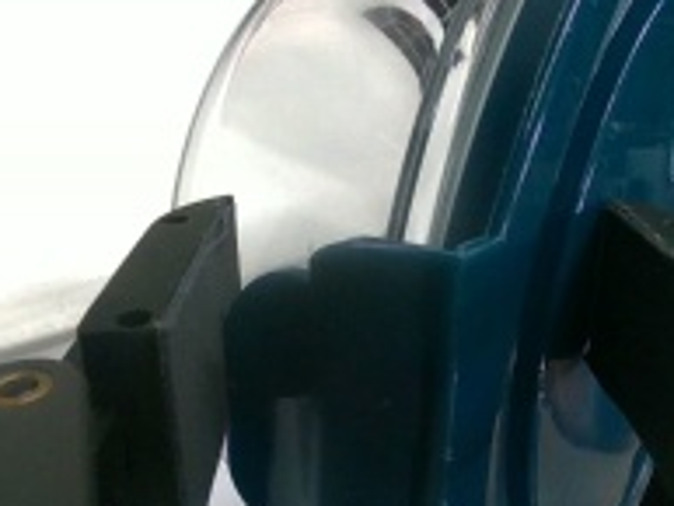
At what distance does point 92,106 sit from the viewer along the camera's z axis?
1.537 ft

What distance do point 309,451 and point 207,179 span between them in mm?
72

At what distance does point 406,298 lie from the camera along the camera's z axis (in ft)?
0.27

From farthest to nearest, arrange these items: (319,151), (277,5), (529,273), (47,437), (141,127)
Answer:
(141,127) > (277,5) > (319,151) > (529,273) > (47,437)

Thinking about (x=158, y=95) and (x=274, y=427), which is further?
(x=158, y=95)

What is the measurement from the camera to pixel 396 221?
9.7 centimetres

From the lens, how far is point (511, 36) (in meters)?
0.09

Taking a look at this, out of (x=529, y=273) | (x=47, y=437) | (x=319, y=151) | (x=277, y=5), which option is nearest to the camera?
(x=47, y=437)

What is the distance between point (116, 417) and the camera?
0.08 metres

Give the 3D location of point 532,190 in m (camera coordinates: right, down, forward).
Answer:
(0.023, -0.007, 0.090)

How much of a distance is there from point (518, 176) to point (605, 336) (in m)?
0.04

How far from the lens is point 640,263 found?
0.10m

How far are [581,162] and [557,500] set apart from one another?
6.4cm

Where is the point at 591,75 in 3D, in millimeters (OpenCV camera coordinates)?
(33, -23, 97)

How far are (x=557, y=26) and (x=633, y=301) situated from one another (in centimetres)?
3.7

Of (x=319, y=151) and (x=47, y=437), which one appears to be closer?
(x=47, y=437)

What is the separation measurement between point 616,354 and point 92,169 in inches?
15.29

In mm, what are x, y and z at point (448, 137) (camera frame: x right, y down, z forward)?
(14, -14, 93)

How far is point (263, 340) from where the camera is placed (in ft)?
0.33

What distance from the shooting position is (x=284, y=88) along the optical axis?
143 mm

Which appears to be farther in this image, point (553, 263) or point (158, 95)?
point (158, 95)

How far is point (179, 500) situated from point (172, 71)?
0.49 metres

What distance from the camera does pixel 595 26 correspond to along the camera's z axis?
94mm
